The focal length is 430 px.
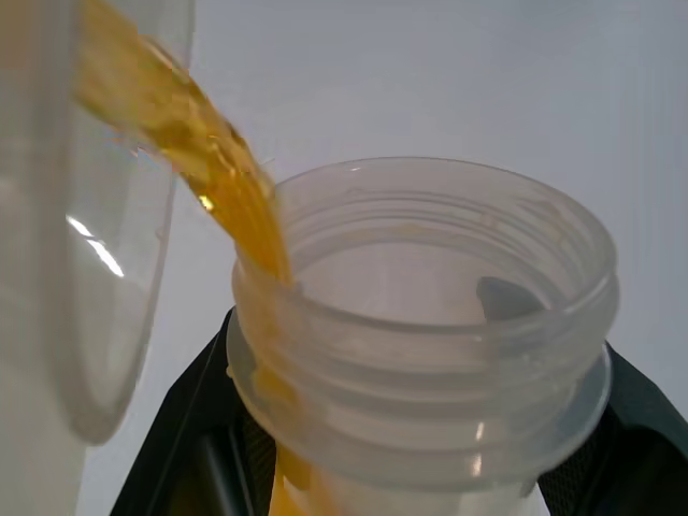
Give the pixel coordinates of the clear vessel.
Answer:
(96, 248)

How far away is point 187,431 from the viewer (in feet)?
0.202

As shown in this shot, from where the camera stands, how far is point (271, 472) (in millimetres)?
71

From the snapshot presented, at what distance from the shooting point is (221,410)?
64mm

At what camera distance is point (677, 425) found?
6.2 centimetres

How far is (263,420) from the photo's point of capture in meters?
0.067

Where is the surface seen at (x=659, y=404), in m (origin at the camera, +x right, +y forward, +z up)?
(0.050, 0.066, -0.023)

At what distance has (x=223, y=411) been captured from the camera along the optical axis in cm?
6.4

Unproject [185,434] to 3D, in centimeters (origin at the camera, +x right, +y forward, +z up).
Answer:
(-2.2, 6.1, -2.6)

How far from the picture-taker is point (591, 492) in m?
0.065

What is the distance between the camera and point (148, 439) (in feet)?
0.203
